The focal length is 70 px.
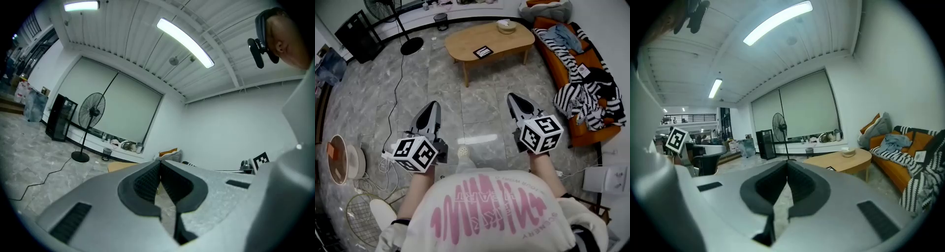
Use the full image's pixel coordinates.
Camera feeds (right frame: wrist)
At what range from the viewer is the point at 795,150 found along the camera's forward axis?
2.32 meters

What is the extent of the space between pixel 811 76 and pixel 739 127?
14.055ft

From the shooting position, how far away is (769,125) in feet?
9.73

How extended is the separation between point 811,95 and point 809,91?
124mm

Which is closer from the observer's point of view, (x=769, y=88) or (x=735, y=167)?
(x=735, y=167)

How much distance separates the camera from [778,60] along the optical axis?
1673 mm

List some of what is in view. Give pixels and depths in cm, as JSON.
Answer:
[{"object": "table", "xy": [846, 162], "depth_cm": 72.4}]

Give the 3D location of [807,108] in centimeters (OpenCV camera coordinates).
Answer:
(61.9, -49.9, 226.4)

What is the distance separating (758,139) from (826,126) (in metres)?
2.28

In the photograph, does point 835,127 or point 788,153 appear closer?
point 835,127

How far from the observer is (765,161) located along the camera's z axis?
231.6cm

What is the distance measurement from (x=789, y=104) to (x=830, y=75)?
1542 mm

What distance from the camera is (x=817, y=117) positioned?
2148mm

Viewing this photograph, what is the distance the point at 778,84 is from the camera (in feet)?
8.06

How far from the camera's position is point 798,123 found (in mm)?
2429

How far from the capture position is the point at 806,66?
190.5 centimetres

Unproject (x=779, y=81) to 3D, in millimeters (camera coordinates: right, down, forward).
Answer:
(-288, -1521, 2387)

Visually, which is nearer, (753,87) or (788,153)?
(788,153)
